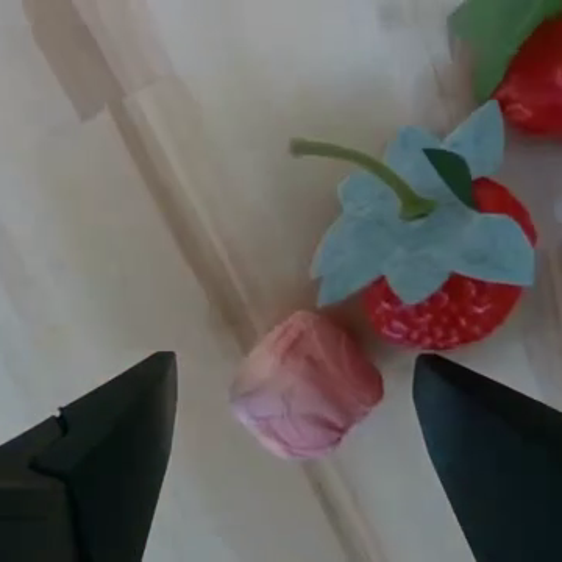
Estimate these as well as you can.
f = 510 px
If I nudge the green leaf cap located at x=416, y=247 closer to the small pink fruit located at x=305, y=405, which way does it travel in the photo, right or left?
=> Left
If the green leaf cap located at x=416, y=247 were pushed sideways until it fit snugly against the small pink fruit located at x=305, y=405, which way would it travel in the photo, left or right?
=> Left
